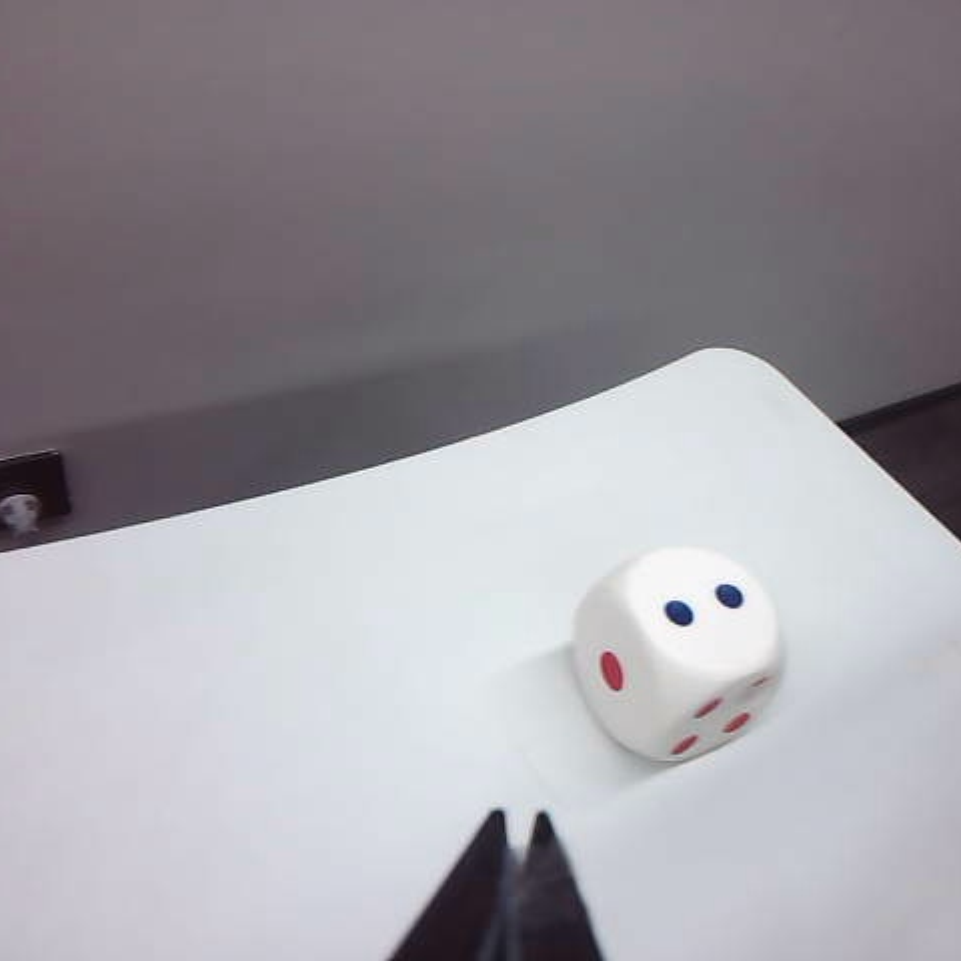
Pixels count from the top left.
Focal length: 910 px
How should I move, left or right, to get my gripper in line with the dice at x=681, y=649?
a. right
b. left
a
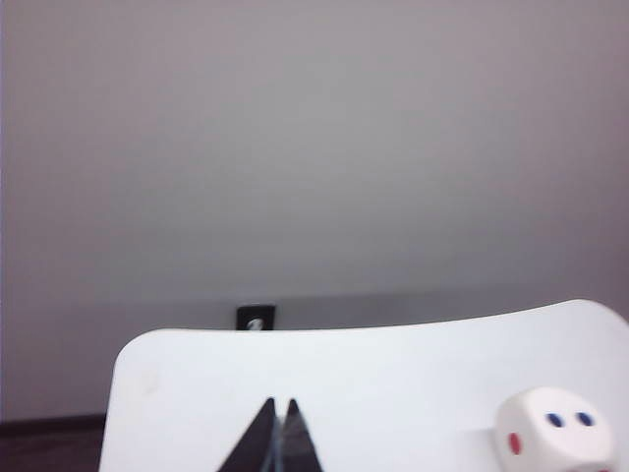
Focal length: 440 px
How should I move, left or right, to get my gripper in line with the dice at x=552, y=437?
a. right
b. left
a
